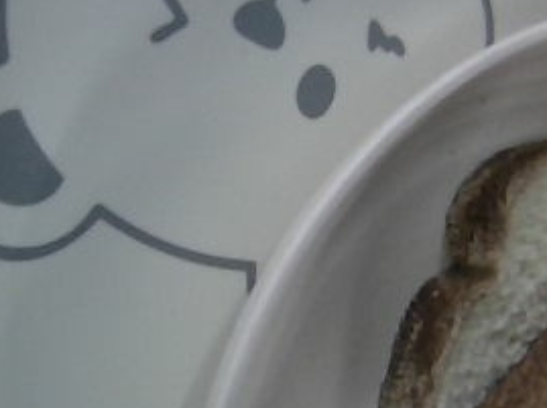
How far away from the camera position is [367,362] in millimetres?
184

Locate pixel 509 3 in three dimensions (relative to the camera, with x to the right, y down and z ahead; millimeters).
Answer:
(48, -41, 201)

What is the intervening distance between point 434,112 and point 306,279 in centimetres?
3.9

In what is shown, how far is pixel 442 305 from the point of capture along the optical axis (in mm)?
178

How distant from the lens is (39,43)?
16.2 cm

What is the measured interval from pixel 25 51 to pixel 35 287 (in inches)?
1.64

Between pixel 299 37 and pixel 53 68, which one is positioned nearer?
pixel 53 68

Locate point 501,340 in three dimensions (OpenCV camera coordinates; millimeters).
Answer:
(41, 25, 174)

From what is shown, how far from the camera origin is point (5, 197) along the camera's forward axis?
0.529 ft

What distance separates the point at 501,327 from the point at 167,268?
0.062 metres

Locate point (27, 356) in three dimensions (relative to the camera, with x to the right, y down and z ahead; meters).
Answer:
(-0.045, 0.028, 0.170)

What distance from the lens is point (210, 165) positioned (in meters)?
0.180

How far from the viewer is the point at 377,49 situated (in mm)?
192

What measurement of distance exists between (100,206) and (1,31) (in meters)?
0.035

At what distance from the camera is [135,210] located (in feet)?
0.571

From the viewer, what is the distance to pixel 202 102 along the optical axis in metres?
0.177

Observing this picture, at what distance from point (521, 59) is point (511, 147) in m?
0.017

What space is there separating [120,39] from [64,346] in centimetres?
5.8

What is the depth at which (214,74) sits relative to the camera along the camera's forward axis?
0.584ft
